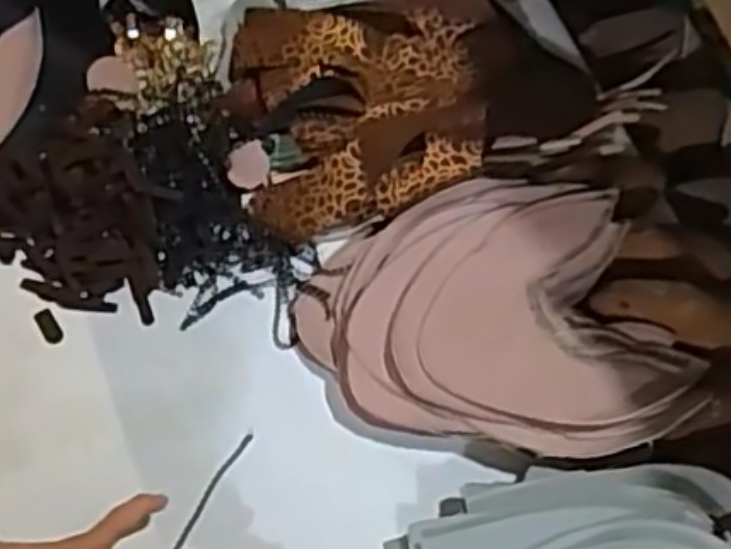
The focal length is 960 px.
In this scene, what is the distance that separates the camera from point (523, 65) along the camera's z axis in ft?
2.59

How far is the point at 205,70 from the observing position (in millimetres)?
762

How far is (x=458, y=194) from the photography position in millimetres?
739

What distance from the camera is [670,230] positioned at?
0.79 metres

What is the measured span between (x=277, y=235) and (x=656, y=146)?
1.261 ft

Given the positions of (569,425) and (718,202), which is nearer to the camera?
(569,425)

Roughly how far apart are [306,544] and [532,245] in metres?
0.27

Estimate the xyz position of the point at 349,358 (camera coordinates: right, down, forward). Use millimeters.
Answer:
(-13, 59, 684)

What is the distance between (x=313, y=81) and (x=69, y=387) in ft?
0.95

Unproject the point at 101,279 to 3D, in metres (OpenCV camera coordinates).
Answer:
(-0.196, 0.003, 0.698)

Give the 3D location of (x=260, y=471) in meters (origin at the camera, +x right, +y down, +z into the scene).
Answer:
(-0.074, 0.139, 0.671)

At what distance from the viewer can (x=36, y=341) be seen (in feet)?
2.22

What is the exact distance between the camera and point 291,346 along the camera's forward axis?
713 millimetres

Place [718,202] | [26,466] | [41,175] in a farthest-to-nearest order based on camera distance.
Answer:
[718,202] > [41,175] > [26,466]

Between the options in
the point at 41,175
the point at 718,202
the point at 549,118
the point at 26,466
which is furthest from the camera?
the point at 718,202

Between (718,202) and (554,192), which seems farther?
(718,202)

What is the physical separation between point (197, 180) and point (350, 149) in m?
0.12

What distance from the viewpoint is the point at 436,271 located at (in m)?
0.71

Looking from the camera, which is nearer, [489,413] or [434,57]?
[489,413]

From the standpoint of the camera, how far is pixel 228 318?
2.342ft

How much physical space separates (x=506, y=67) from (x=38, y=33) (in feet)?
1.21

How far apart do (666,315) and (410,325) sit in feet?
0.61

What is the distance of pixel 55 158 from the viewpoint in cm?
71.3
